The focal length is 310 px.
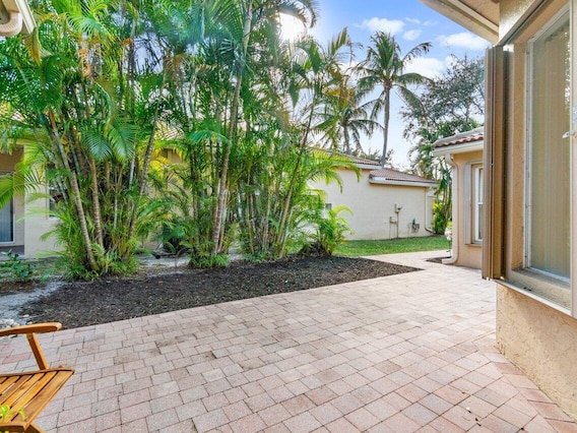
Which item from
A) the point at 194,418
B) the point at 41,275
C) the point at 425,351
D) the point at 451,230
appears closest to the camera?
the point at 194,418

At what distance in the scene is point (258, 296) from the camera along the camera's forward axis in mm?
5078

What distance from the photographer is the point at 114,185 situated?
5.85 metres

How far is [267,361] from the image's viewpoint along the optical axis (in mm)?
2910

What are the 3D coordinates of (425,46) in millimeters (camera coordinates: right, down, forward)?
(7907, -9888, 18369)

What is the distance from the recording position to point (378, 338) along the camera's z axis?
345 cm

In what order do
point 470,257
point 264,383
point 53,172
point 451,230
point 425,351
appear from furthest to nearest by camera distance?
point 451,230, point 470,257, point 53,172, point 425,351, point 264,383

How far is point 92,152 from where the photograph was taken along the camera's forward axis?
16.3ft

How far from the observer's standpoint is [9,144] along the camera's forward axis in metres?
5.53

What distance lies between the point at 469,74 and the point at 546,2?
19.6 m

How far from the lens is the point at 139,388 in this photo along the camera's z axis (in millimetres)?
2417

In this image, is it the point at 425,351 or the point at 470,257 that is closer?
the point at 425,351

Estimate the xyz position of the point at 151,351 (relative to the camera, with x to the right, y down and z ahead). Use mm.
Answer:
(-1374, 1351, 3060)

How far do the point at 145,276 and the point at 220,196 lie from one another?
2.26m

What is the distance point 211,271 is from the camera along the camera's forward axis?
6.69 metres

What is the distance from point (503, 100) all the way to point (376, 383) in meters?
2.74

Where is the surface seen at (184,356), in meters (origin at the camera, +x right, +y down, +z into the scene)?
(-1.01, 1.35, 2.97)

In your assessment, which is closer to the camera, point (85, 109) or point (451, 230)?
point (85, 109)

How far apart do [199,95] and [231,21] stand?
5.08 feet

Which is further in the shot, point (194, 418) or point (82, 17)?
point (82, 17)

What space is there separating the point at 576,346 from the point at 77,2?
711 cm

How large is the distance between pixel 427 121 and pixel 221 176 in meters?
18.0

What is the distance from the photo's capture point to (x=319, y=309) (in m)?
4.44
